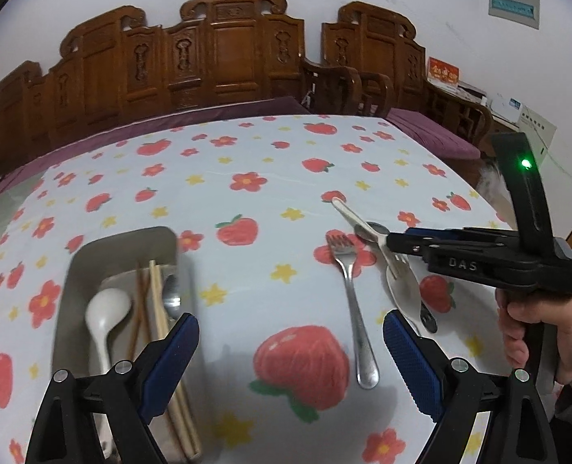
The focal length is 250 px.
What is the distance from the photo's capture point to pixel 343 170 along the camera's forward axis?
16.14 inches

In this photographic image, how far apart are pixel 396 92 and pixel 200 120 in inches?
43.77

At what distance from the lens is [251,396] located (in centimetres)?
16.2

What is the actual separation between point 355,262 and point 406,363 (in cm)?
18.4

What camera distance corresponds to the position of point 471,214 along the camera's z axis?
0.35m

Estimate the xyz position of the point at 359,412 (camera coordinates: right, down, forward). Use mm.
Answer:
(57, 140, 152)

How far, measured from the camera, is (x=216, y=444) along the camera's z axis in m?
0.13

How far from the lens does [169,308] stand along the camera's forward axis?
0.20m

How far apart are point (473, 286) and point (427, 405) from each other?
25.8cm

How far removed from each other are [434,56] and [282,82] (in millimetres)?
1064

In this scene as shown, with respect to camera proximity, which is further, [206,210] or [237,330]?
[206,210]

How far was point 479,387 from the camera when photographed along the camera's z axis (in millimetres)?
50

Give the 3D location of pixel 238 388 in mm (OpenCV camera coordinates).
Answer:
(-38, 121, 165)

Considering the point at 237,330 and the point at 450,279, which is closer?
the point at 237,330

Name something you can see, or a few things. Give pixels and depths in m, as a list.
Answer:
- metal tray (123,250): 0.217 m

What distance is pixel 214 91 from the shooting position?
1041mm

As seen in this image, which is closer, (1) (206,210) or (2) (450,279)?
(2) (450,279)

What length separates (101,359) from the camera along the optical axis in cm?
15.4
